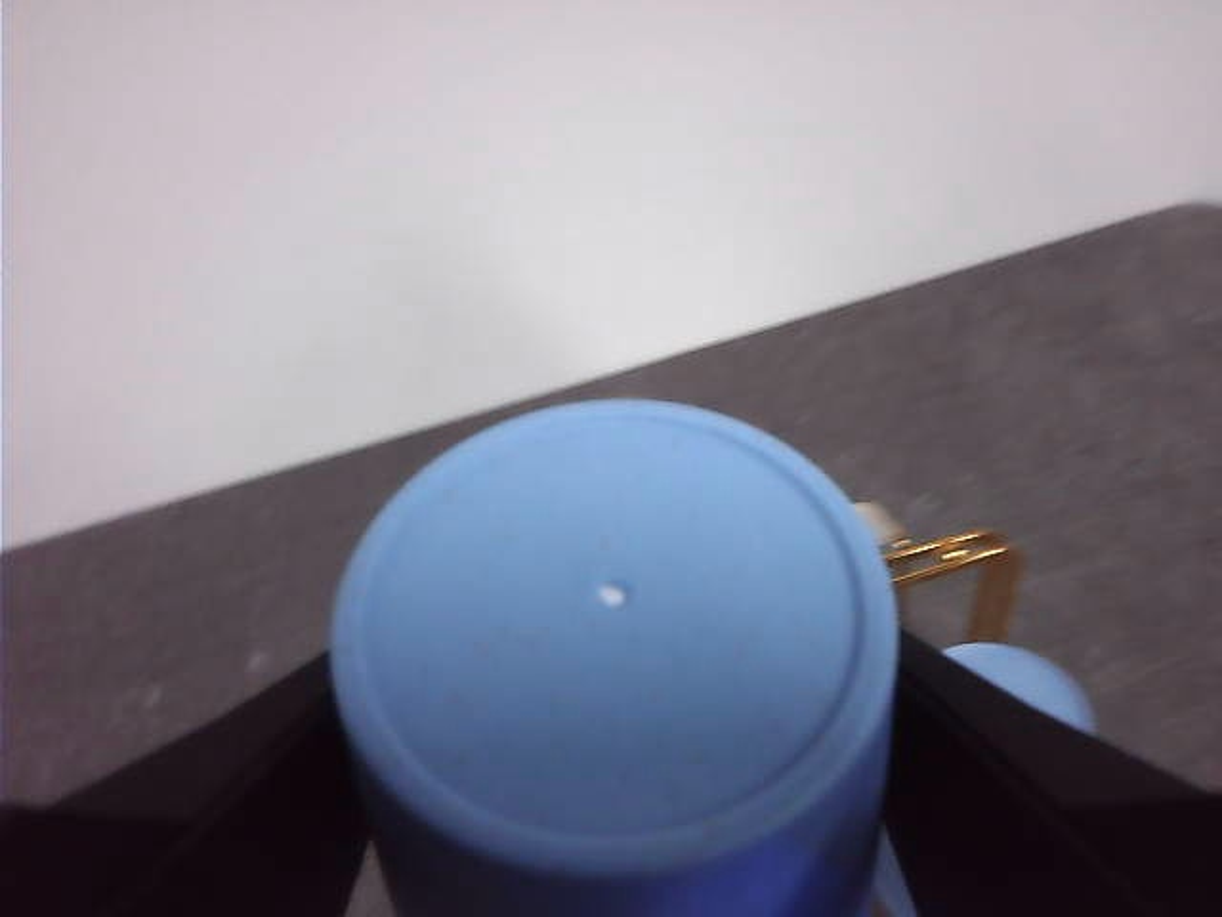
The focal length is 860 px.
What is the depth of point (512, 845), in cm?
7.4
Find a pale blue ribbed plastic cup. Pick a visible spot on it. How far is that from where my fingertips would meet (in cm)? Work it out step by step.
Where the fingertips would meet: at (624, 635), depth ~ 13.3 cm
Pale blue ribbed plastic cup: at (613, 640), depth ~ 8.6 cm
Ahead = object depth - fingertip depth = 8.6 - 13.3 = -4.7 cm
Right of the fingertips ~ -0.1 cm
Down from the fingertips ~ -0.9 cm
Distance = sqrt(ahead**2 + right**2 + down**2) = sqrt((-4.7)**2 + (-0.1)**2 + (-0.9)**2) = 4.8 cm
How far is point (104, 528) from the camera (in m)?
0.699
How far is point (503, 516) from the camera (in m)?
0.096
